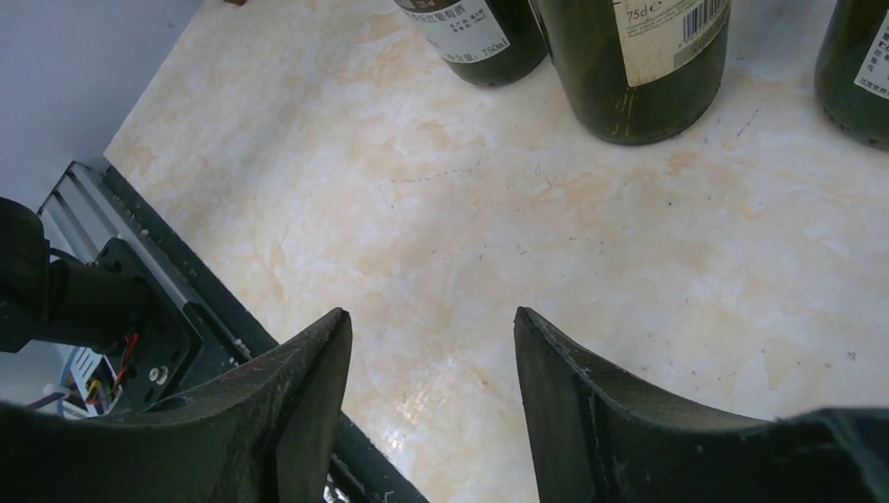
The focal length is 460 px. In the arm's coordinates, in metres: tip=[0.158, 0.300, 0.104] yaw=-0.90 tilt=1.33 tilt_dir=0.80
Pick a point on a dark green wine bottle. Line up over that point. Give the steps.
Dark green wine bottle: pixel (853, 58)
Going straight down, the gripper lands at: (523, 365)
Gap right in the image: about 0.145 m
Gap up in the image: about 0.085 m
Image right, in the arm's axes = (cos(yaw), sin(yaw)) = (cos(-0.90), sin(-0.90)) = (0.622, -0.783)
Image up, in the arm's axes = (-sin(yaw), cos(yaw)) = (0.783, 0.622)
Move = gap right * image right + gap up * image up = 0.145 * (0.622, -0.783) + 0.085 * (0.783, 0.622) = (0.157, -0.061) m
New position = tip + move = (0.158, 0.300) + (0.157, -0.061) = (0.315, 0.239) m
Length of the move = sqrt(0.157^2 + (-0.061)^2) = 0.168 m
Already lined up (within 0.02 m)? 0.168 >= 0.02, so no
